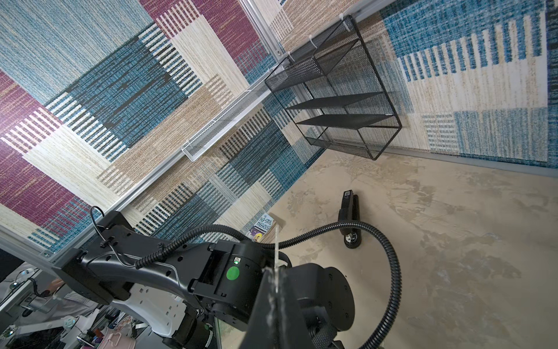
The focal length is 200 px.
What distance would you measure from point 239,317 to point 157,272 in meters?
0.110

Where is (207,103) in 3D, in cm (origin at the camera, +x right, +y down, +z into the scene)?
(-25.3, -23.6, 72.7)

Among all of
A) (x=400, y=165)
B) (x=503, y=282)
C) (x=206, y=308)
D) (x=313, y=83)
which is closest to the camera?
(x=206, y=308)

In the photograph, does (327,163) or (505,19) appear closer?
(505,19)

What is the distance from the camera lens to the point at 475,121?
1.367 ft

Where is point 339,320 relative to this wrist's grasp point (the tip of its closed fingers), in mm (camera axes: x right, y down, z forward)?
(65, 91, 106)

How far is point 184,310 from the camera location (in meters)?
0.496

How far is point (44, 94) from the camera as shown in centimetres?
55.9

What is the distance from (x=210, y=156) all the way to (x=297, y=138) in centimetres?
38.4

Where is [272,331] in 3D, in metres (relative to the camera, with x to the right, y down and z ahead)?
(-0.001, 0.047, 0.062)

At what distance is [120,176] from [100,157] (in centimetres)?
7.7

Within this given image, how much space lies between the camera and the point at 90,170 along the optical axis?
633 mm

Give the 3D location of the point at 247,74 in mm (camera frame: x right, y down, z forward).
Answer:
(-111, -352, 759)

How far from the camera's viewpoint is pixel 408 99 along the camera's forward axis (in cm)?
50.3

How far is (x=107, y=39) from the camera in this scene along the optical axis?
585 millimetres

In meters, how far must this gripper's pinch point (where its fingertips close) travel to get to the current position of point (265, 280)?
0.013

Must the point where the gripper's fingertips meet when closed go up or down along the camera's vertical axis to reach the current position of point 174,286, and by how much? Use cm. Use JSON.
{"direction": "down", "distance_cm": 7.4}

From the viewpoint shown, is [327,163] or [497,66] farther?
[327,163]

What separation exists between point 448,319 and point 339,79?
60.3 centimetres

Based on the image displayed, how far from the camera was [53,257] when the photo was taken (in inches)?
24.28

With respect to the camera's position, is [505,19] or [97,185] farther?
[97,185]

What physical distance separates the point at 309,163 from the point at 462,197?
0.593 m

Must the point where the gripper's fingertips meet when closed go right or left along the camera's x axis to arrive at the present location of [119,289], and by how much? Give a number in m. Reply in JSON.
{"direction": "left", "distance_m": 0.214}

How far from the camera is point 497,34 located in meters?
0.311

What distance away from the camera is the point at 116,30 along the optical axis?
0.589 meters

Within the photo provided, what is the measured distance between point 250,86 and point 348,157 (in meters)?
0.446

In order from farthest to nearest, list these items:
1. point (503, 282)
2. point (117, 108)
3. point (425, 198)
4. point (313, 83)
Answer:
point (313, 83)
point (117, 108)
point (425, 198)
point (503, 282)
